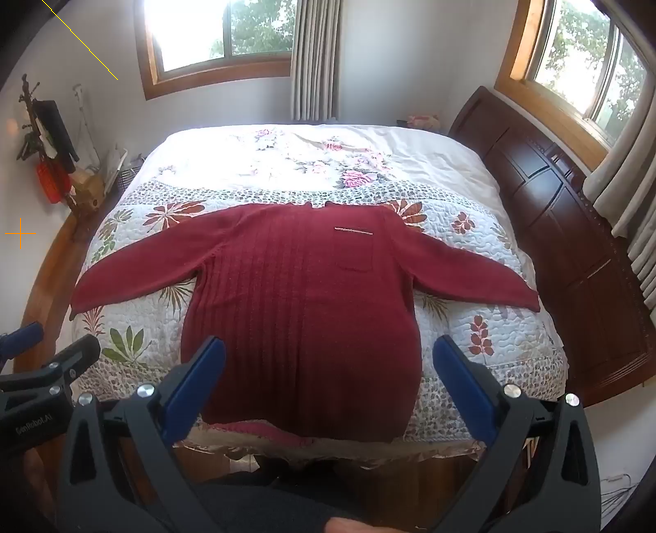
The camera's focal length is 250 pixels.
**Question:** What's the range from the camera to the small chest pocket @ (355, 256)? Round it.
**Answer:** ~50 cm.

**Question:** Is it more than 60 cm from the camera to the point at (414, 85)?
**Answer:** Yes.

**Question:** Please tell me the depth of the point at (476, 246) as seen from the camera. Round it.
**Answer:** ~58 cm.

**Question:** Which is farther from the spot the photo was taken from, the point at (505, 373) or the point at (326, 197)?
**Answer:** The point at (326, 197).

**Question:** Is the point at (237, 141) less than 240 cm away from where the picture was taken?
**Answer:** Yes.

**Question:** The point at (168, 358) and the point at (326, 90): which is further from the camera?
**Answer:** The point at (326, 90).

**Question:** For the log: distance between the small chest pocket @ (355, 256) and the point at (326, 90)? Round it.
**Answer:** ~162 cm.

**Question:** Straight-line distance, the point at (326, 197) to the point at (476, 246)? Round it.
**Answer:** ~46 cm.

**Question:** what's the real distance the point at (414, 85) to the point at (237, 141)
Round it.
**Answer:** ~144 cm.

